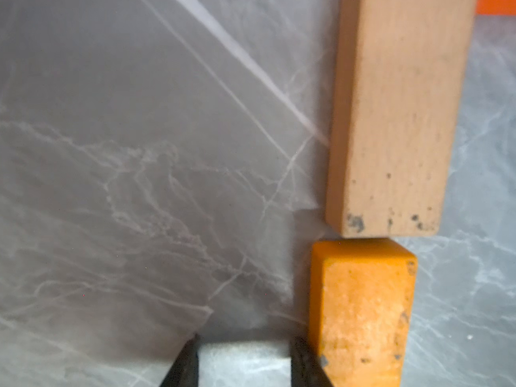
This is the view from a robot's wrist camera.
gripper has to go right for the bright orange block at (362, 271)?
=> yes
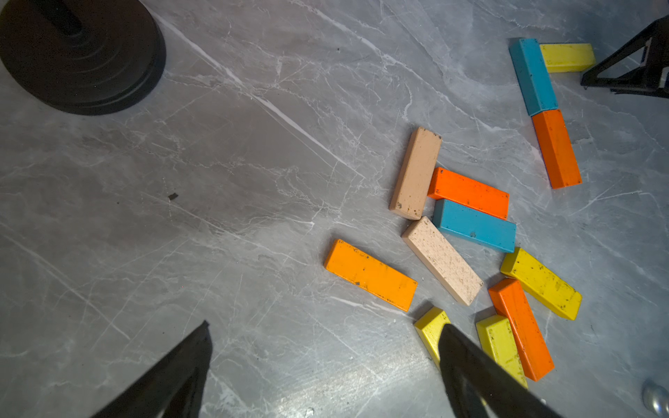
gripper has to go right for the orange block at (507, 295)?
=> yes
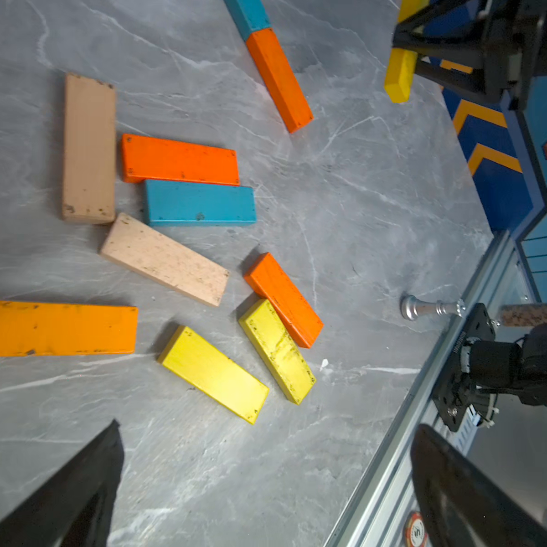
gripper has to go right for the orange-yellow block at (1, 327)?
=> no
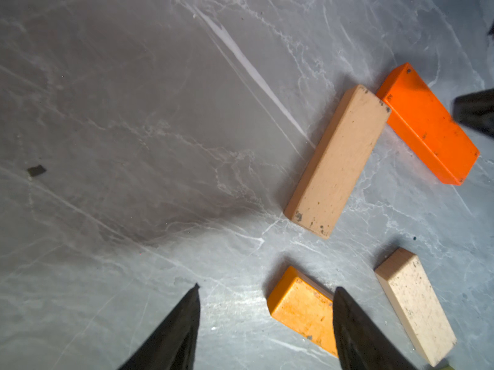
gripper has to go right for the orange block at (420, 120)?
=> yes
